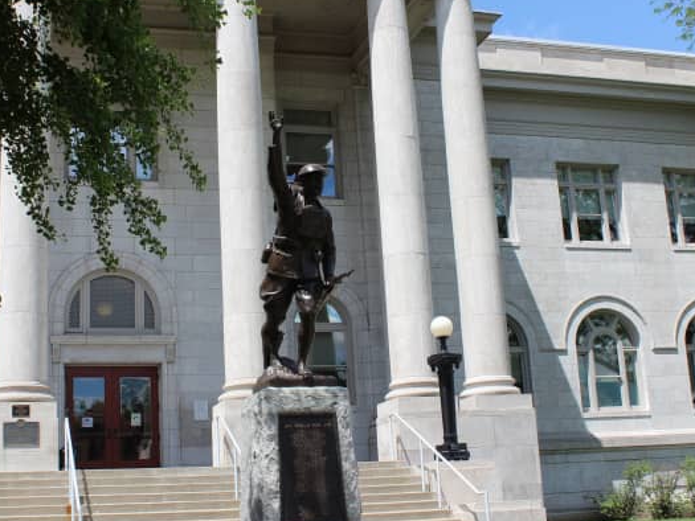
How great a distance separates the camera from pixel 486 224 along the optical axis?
77.5ft

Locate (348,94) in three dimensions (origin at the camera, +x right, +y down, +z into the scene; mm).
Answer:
(29, -4382, 29089)

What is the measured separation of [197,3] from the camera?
10392 millimetres

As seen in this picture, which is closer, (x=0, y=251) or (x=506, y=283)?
(x=0, y=251)

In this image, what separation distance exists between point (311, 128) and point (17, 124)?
1816cm

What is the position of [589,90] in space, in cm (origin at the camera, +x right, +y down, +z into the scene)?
(672, -474, 3104)

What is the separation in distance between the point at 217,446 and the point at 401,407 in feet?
12.2

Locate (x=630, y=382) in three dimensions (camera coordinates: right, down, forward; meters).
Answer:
(7.60, 3.29, 30.29)

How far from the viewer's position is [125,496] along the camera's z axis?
1881 centimetres

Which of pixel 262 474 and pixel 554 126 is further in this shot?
pixel 554 126

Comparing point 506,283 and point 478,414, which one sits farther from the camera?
point 506,283

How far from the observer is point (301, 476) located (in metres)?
10.2

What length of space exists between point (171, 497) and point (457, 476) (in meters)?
5.04

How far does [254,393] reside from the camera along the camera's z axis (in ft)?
34.9

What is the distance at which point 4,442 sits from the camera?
20320 mm

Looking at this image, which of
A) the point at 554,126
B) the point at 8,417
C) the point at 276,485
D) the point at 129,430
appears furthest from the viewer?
the point at 554,126

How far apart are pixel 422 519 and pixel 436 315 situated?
353 inches

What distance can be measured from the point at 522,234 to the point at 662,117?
595cm

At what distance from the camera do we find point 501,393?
22674 millimetres

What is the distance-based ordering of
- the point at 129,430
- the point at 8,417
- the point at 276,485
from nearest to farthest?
the point at 276,485, the point at 8,417, the point at 129,430

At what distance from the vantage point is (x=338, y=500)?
10.2m

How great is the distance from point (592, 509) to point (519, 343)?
4566 millimetres

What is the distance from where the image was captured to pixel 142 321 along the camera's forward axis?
85.5ft
